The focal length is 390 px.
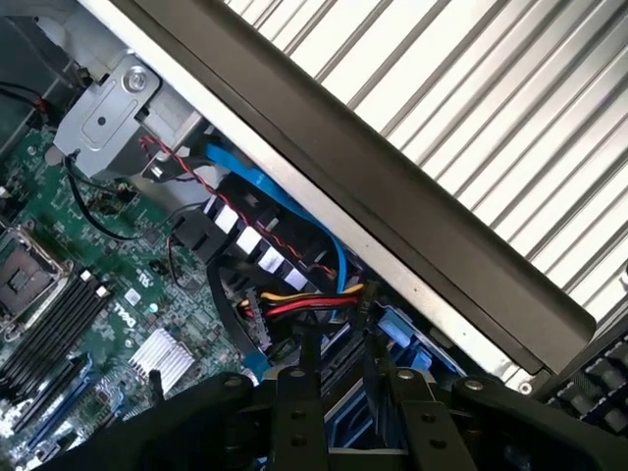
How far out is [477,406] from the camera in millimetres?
96

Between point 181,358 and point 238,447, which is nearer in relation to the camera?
point 238,447

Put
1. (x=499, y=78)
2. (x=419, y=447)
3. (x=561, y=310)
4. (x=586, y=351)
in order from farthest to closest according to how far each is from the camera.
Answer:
(x=499, y=78) > (x=586, y=351) > (x=561, y=310) > (x=419, y=447)

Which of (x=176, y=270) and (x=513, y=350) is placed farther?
(x=176, y=270)

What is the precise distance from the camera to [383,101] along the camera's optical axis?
350 millimetres

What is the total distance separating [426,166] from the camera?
0.344 metres

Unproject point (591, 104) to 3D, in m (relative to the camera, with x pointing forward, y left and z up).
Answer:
(0.327, -0.238, 0.116)

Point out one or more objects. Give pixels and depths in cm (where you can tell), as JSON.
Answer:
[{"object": "disk", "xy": [397, 329], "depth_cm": 17.9}, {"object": "blue data cable", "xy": [293, 211]}, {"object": "dark case wall", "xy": [413, 225], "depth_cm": 16.9}]

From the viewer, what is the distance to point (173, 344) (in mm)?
338

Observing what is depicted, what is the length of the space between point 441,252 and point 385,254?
2.4 cm

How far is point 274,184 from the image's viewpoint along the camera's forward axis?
0.187 metres

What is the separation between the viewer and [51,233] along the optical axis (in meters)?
0.367

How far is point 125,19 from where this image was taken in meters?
0.192

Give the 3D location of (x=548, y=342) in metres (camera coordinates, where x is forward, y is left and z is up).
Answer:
(0.160, -0.098, -0.043)

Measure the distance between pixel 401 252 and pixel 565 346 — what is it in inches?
3.05

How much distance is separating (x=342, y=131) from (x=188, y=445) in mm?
136

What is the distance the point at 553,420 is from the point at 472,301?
8.3 cm

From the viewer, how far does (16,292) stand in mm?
367
